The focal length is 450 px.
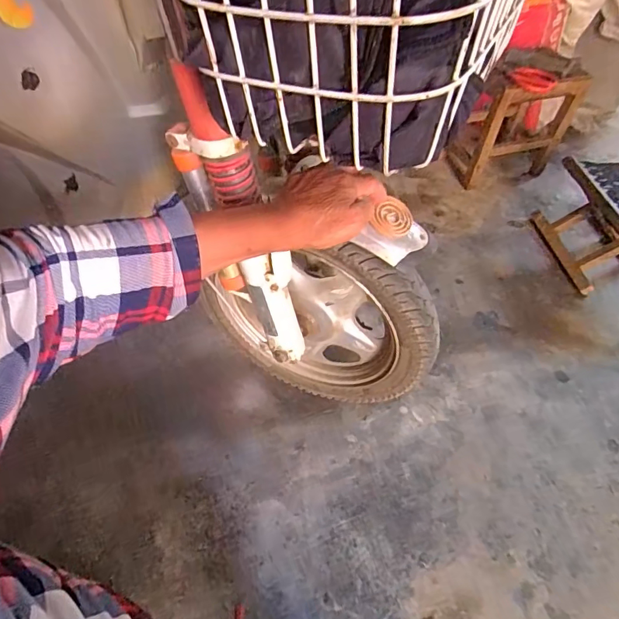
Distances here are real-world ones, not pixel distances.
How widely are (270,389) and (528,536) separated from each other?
50.3 centimetres

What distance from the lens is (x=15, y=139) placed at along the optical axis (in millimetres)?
466

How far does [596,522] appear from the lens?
30.00 inches

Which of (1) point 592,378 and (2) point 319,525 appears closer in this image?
(2) point 319,525

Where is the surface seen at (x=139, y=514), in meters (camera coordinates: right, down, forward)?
(-0.271, 0.327, 0.721)

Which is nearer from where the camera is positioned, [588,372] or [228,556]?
[228,556]

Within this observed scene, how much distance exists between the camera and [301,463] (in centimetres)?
79.5

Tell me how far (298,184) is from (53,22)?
0.278 metres

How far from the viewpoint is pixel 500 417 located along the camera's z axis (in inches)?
34.02

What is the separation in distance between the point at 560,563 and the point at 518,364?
0.368m

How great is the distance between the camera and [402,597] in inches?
26.72

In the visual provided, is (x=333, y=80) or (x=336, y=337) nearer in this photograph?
(x=333, y=80)

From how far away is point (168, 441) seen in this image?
2.638 feet

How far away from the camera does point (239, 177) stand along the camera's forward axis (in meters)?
0.478

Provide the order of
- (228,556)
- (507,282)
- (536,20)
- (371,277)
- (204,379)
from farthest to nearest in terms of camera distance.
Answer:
(536,20), (507,282), (204,379), (228,556), (371,277)

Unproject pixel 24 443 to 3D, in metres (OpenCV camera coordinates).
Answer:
(-0.477, 0.225, 0.759)

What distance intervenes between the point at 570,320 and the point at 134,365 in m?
0.944

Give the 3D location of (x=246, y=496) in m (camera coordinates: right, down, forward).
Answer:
(-0.106, 0.311, 0.755)

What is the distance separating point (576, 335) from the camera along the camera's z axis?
3.277 feet

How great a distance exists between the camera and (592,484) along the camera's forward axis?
80.2 centimetres

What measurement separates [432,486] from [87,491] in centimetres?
57.2

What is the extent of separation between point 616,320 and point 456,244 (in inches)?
15.65

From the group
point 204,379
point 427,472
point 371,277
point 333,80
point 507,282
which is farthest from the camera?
point 507,282
